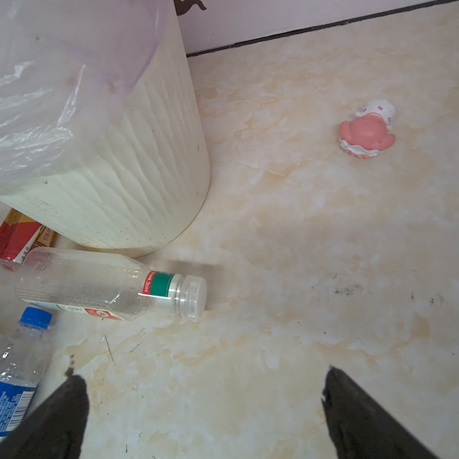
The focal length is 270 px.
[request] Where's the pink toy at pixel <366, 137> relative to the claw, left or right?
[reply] right
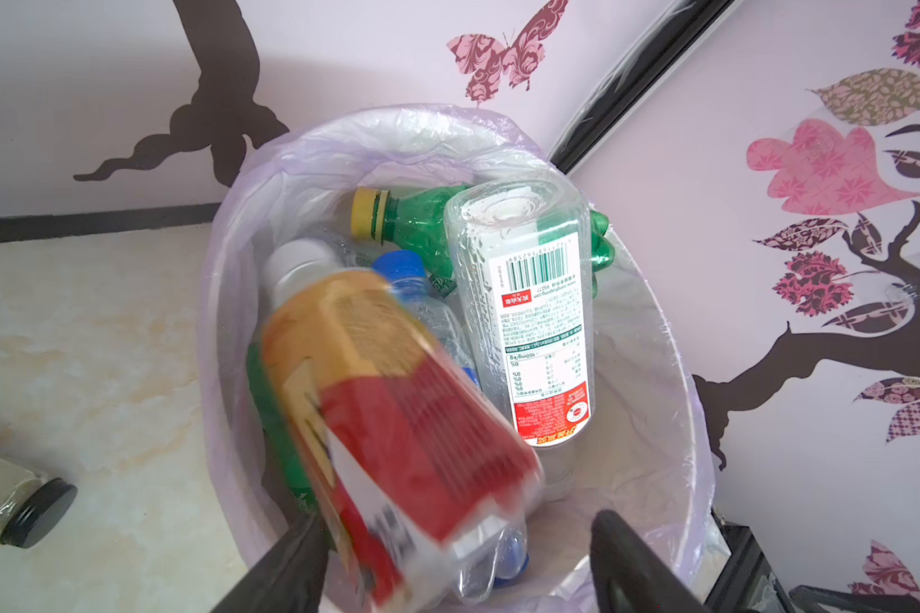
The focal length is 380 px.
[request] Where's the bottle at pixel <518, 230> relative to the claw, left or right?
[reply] right
